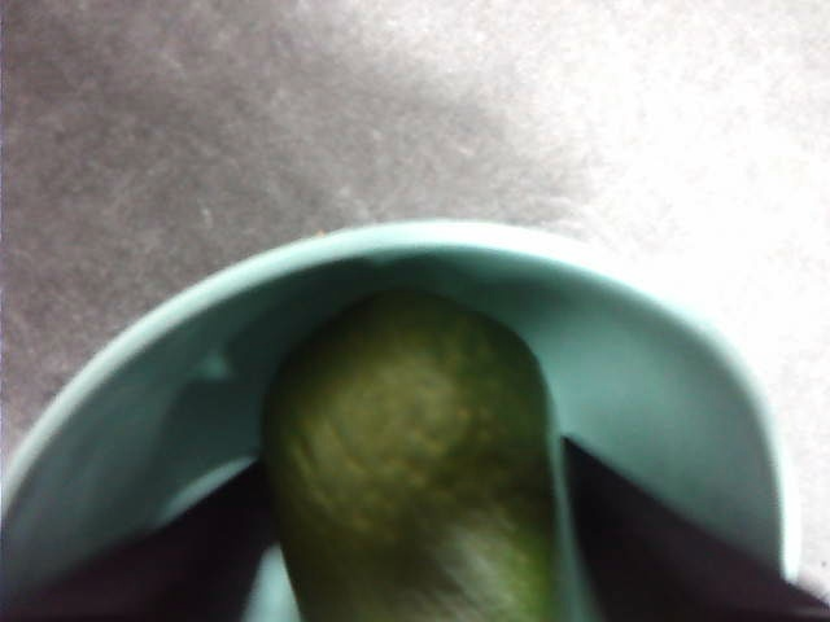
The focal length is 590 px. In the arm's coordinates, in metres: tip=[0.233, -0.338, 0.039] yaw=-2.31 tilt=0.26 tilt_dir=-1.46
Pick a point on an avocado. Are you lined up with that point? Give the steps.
Avocado: pixel (413, 454)
Going straight down, the gripper lands at: (429, 452)
Error right in the image ≈ -0.009 m
Error up in the image ≈ 0.015 m
Image right, in the arm's axes = (cos(yaw), sin(yaw)) = (cos(-2.31), sin(-2.31)) = (-0.674, -0.739)
Image up, in the arm's axes = (-sin(yaw), cos(yaw)) = (0.739, -0.674)
Move = error right * image right + error up * image up = -0.009 * (-0.674, -0.739) + 0.015 * (0.739, -0.674) = (0.017, -0.003) m
New position = tip + move = (0.233, -0.338) + (0.017, -0.003) = (0.250, -0.341) m
Length of the move = sqrt(0.017^2 + (-0.003)^2) = 0.017 m
Lined up (within 0.02 m)? 0.017 < 0.02, so yes
